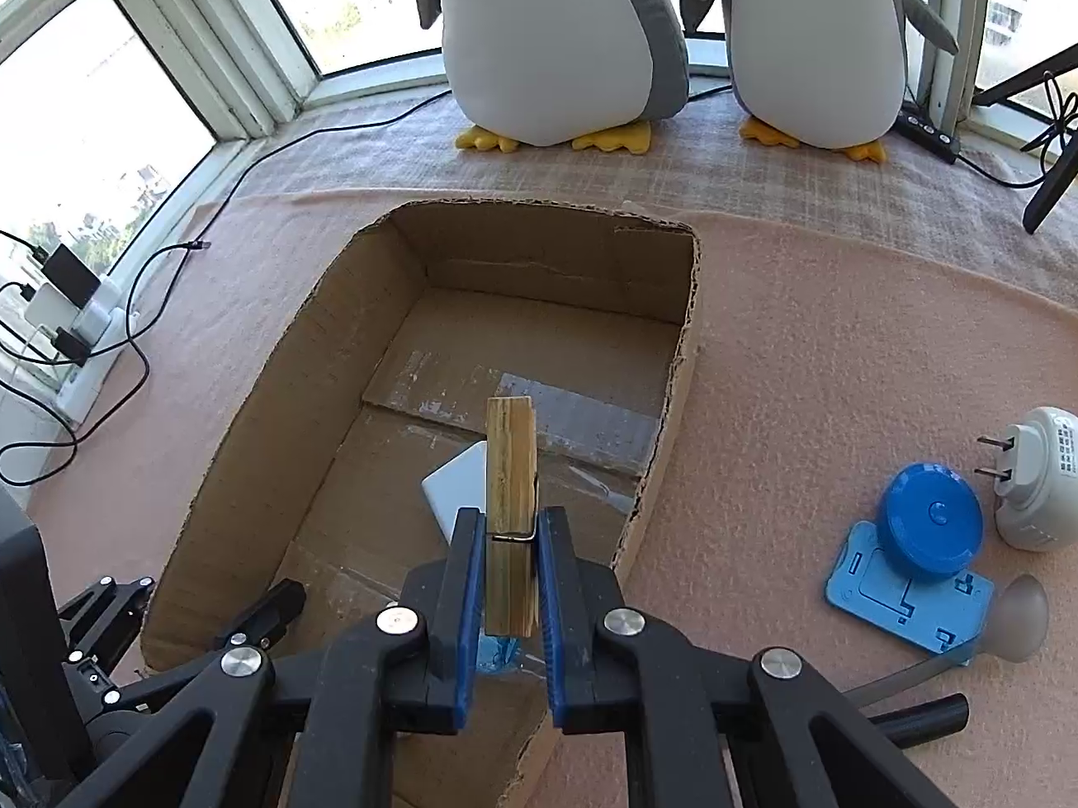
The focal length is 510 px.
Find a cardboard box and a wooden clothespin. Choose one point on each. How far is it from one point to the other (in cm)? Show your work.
Cardboard box: at (234, 470), depth ~ 20.6 cm
Wooden clothespin: at (509, 503), depth ~ 11.9 cm
Difference across the image ~ 12.5 cm
Depth difference = 20.6 - 11.9 = 8.7 cm
Straight-line distance = sqrt(difference across the image**2 + depth difference**2) = sqrt(12.5**2 + 8.7**2) = 15.2 cm
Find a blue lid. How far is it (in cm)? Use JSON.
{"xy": [933, 520], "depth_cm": 14.0}
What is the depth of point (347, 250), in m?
0.242
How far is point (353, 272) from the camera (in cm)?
24.8
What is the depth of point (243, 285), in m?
0.374
